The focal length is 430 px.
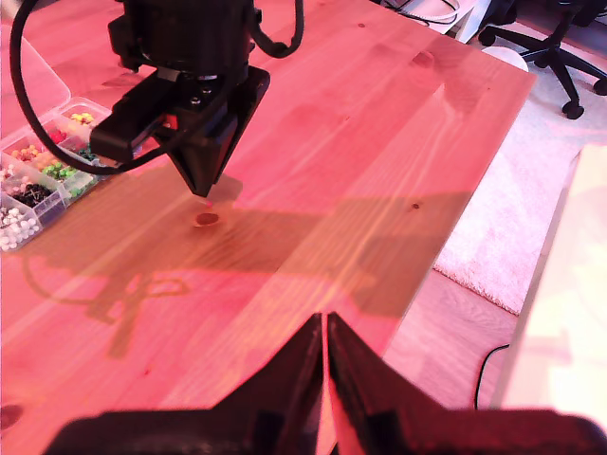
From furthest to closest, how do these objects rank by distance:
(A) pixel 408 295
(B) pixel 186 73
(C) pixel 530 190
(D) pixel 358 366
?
(C) pixel 530 190 → (A) pixel 408 295 → (B) pixel 186 73 → (D) pixel 358 366

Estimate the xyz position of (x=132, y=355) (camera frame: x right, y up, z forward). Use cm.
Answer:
(-9.8, -6.8, 23.7)

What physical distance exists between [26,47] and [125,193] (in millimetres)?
133

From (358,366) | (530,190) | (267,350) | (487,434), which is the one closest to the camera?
(487,434)

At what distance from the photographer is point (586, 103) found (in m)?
1.940

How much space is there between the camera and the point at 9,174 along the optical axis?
28.7 centimetres

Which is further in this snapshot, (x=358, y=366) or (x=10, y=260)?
(x=10, y=260)

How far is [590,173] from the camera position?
16.10 inches

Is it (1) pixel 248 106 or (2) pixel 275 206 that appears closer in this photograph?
(1) pixel 248 106

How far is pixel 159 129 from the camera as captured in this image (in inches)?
8.72

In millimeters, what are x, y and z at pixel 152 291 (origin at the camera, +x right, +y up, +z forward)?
(-97, -36, 263)

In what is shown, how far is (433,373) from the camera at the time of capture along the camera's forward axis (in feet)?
3.302

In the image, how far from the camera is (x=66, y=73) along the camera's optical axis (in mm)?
378

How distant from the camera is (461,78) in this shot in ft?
1.621

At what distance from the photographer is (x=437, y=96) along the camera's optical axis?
1.514 ft

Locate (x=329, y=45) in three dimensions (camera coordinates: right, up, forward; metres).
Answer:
(0.022, 0.212, 0.489)

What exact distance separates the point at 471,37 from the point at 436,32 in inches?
69.59

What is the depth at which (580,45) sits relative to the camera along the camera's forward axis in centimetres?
237.4

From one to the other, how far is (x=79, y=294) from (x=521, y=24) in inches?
107.39

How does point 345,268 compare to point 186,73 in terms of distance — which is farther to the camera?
point 345,268

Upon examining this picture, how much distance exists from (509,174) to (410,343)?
0.814 metres

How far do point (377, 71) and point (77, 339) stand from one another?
389 mm

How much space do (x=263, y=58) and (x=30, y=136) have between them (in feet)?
0.773
